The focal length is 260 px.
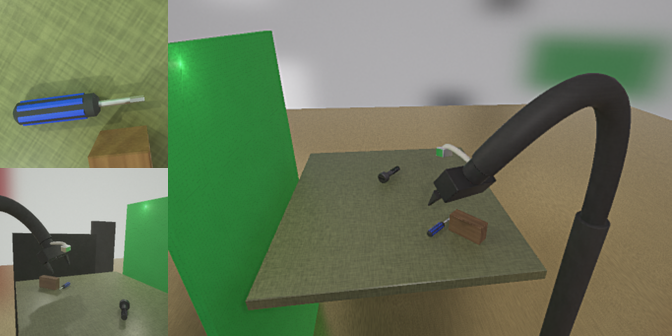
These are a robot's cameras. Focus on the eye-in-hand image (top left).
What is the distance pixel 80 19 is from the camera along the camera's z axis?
0.634 ft

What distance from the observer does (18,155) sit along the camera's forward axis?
0.710 feet

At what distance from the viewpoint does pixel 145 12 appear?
7.22 inches

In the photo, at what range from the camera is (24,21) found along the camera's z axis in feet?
0.663

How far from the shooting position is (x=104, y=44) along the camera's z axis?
192 millimetres

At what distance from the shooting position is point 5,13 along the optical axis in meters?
0.204

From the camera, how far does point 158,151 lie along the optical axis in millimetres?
193
